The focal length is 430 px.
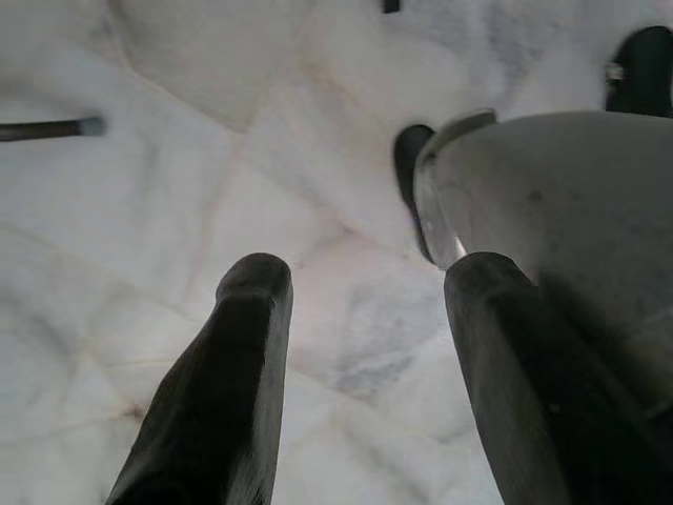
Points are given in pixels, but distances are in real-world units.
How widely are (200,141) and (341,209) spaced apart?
207 millimetres

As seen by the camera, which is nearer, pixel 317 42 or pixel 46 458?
pixel 317 42

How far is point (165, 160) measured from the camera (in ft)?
1.88

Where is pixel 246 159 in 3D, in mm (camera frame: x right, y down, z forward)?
(-125, -122, 569)

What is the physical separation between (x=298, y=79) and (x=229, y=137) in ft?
0.38

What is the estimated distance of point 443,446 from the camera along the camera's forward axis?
0.69m

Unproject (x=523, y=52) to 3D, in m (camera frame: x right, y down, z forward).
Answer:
(0.223, -0.243, 0.523)

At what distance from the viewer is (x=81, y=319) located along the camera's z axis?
2.135 ft

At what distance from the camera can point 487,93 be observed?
538 mm

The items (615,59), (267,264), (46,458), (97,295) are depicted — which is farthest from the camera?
(46,458)

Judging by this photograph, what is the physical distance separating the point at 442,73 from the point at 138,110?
1.285 ft

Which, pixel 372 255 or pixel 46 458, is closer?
pixel 372 255

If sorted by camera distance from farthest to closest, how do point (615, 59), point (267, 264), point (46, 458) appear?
1. point (46, 458)
2. point (615, 59)
3. point (267, 264)

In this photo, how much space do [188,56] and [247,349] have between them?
1.836 ft

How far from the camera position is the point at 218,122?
1.826ft

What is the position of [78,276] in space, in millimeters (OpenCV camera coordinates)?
(-386, 37, 628)

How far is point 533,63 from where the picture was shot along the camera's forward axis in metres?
0.53

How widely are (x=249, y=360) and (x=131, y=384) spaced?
0.72 metres

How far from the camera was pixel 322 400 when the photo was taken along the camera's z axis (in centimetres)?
67.0

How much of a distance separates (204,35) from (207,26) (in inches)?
0.41

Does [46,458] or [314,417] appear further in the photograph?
[46,458]

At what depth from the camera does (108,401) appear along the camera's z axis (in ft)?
2.31

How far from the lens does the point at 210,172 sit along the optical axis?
1.888 ft
